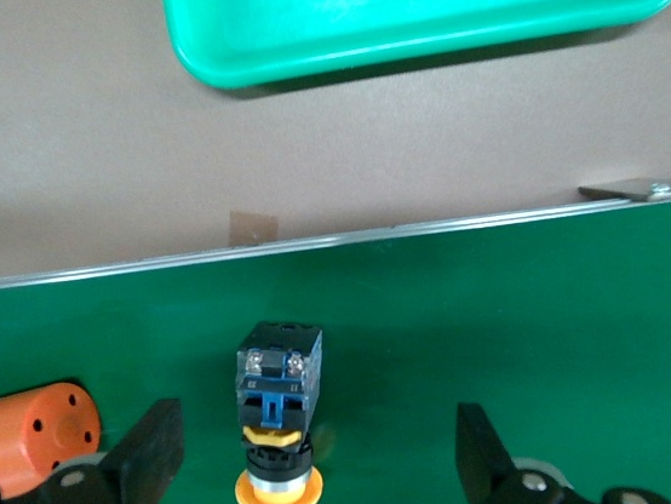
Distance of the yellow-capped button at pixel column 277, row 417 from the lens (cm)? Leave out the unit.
17.9
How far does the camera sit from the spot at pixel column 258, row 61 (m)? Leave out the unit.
0.240
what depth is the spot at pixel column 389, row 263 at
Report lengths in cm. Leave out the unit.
20.2
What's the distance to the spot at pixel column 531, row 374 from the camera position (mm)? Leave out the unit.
203
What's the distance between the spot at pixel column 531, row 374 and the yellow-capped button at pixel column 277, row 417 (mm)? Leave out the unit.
111
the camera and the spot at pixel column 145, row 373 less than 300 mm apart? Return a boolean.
True
